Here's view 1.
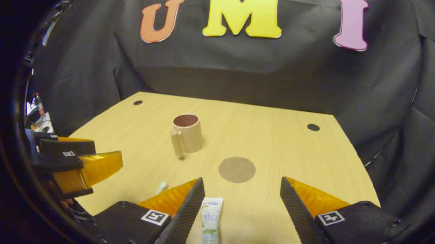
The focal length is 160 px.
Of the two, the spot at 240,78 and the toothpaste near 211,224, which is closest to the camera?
the toothpaste near 211,224
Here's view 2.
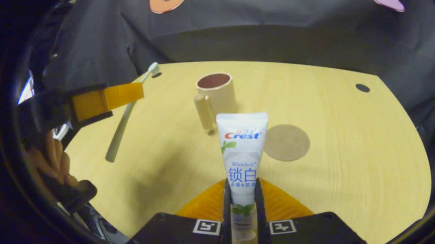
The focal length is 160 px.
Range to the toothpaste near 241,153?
4.5 inches
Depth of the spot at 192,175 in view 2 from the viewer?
10.2 inches
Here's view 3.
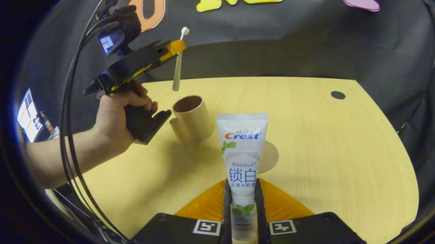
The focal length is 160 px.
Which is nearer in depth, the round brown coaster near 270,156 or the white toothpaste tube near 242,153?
the white toothpaste tube
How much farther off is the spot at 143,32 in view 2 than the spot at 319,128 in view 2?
16.5 inches
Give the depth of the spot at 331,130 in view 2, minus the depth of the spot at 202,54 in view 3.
-13.3 inches
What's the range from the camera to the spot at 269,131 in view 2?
11.7 inches
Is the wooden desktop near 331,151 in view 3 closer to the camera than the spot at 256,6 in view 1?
yes
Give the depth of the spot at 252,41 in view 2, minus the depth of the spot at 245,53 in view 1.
-3.4 inches
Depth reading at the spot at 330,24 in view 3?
12.5 inches
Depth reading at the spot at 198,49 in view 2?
24.7 inches
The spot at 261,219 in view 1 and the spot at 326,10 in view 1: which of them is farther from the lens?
the spot at 326,10 in view 1
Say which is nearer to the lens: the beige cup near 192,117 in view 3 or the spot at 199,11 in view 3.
the beige cup near 192,117 in view 3
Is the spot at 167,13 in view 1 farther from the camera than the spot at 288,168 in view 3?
yes
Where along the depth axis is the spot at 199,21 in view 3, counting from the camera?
20.2 inches
